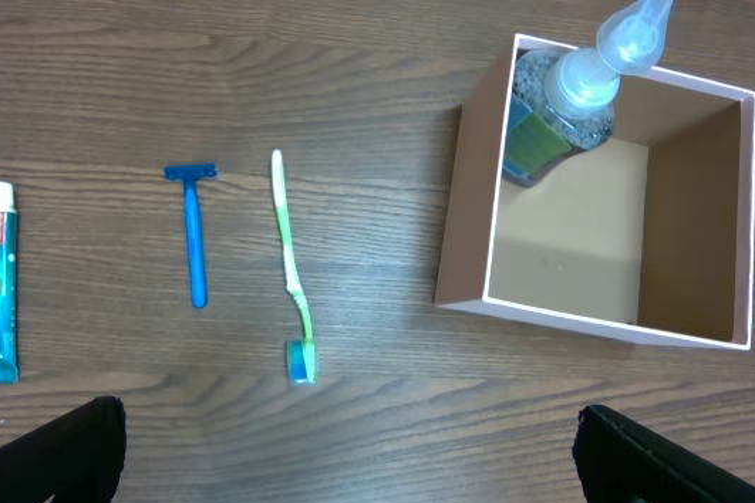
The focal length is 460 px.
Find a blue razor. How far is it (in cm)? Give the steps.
Location: (185, 172)
Endpoints: (191, 164), (191, 289)
Apparent size = 289 - 164 = 125 px
Real size ≈ 10.0 cm
Depth = focal length · real size / apparent size = 460 · 10.0 / 125 = 36.8 cm
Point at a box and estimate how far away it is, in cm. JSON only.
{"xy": [604, 253], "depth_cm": 41.0}
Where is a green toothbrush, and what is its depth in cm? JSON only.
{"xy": [299, 348], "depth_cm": 35.5}
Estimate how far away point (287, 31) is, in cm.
40.6
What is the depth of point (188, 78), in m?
0.389
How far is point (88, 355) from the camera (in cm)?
34.6
